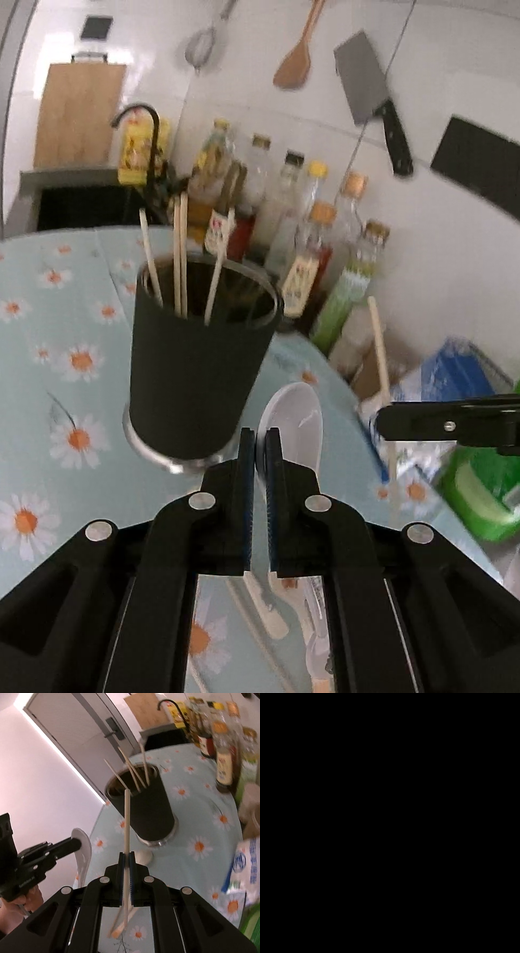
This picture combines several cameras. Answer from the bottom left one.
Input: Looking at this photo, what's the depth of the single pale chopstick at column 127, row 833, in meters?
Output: 0.121 m.
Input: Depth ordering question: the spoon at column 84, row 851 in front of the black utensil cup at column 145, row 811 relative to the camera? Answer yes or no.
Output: Yes.
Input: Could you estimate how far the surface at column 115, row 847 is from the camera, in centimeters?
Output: 35.0 cm.
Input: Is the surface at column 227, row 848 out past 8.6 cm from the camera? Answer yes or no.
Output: Yes.
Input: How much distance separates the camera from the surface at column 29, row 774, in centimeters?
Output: 96.0 cm.
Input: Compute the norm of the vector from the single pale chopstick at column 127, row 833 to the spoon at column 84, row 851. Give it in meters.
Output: 0.077 m.
